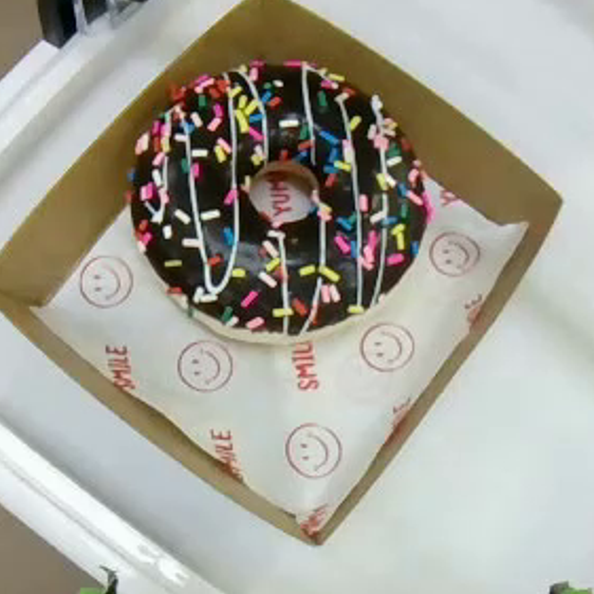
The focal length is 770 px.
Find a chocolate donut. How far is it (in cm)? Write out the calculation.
Pixel: (258, 280)
Edge pixels: (144, 252), (408, 144)
Span in the image = √((408 − 144)² + (252 − 144)²) = 285 px
True span ≈ 8.8 cm
Depth = focal length × true span ÷ span in the image = 770 × 8.8 ÷ 285 = 23.8 cm
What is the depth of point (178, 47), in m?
0.263
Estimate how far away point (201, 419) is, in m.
0.244
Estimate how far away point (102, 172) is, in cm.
23.3
